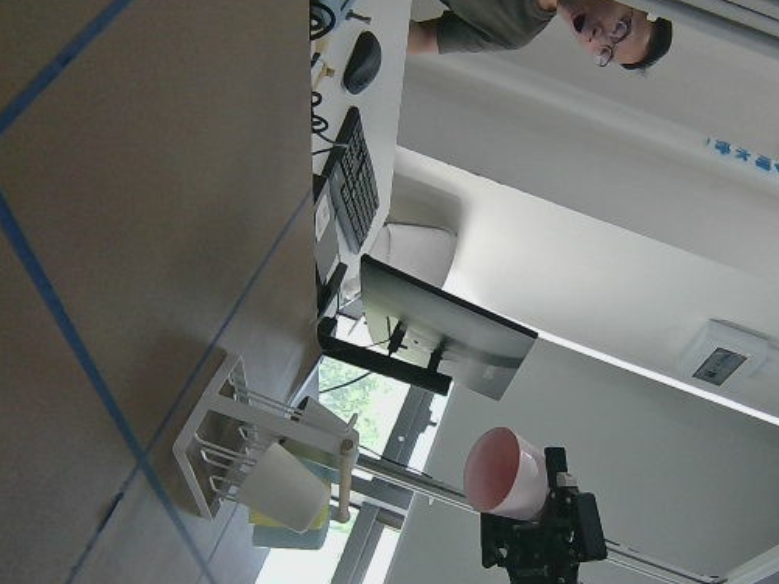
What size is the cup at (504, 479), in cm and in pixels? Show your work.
Physical span ≈ 8.6 cm
Edges: (498, 515), (514, 434)
Span in the image = √((514 - 498)² + (515 - 434)²) = 83 px
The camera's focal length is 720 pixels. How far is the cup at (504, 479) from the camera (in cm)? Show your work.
Distance = focal length · physical span / span in the image = 720 · 8.6 / 83 = 74.6 cm
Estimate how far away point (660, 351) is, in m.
2.996
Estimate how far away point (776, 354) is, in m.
2.751
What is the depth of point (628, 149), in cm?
262.4
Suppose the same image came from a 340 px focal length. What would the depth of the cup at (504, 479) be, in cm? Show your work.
Distance = focal length · physical span / span in the image = 340 · 8.6 / 83 = 35.2 cm
